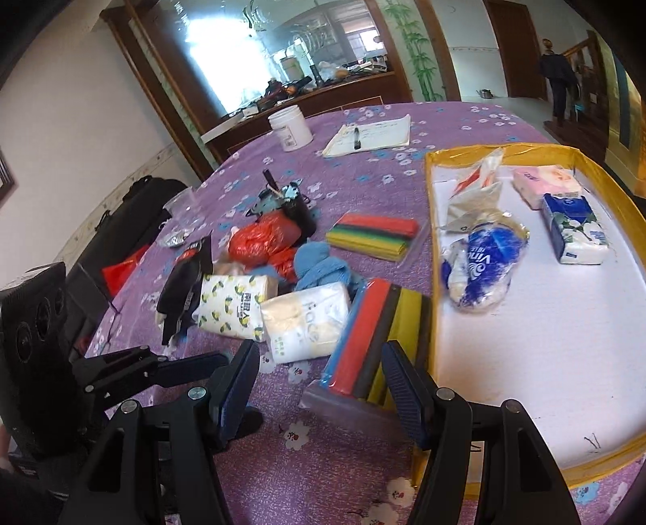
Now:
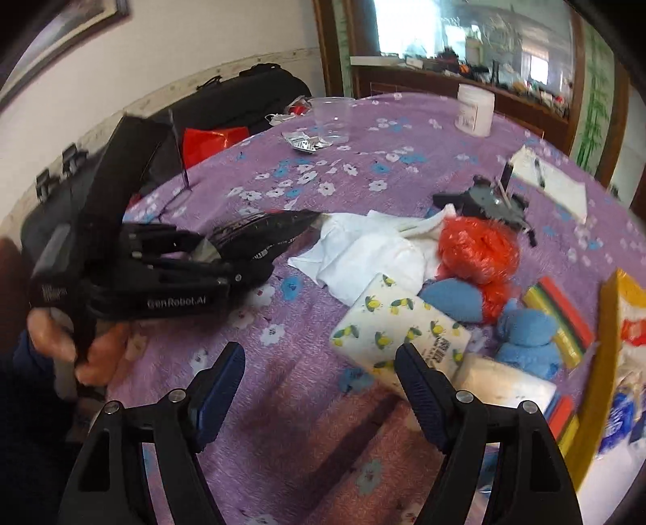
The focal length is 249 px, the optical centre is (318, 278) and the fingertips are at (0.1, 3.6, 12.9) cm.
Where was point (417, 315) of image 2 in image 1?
[226, 288]
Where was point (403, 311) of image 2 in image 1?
[219, 292]
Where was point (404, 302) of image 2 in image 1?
[218, 286]
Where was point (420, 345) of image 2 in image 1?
[234, 305]
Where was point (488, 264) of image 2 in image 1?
[255, 248]
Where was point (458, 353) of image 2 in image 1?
[259, 297]
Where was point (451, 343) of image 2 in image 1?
[252, 292]
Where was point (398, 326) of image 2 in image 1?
[219, 302]
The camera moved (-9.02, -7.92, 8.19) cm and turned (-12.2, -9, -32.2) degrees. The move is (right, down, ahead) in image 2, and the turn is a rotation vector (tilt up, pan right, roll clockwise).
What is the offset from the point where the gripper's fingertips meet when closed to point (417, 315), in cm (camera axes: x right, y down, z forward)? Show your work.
Same point in image 1: (226, 288)
Lens distortion: too large to triangulate
Estimated depth ≈ 12.8 cm
Right of the camera ≈ 5.4 cm
Down from the camera ≈ 2.0 cm
Offset = (right, down, depth) - fingertips = (5.4, 2.0, 12.8) - (0.1, 3.6, 12.9) = (5.3, -1.6, -0.1) cm
Between the fingers? no
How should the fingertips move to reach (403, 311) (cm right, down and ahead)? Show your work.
Same point in image 1: (219, 292)
Lens distortion: too large to triangulate
Estimated depth ≈ 13.0 cm
Right of the camera ≈ 4.6 cm
Down from the camera ≈ 1.8 cm
Offset = (right, down, depth) - fingertips = (4.6, 1.8, 13.0) - (0.1, 3.6, 12.9) = (4.5, -1.8, 0.1) cm
Between the fingers? maybe
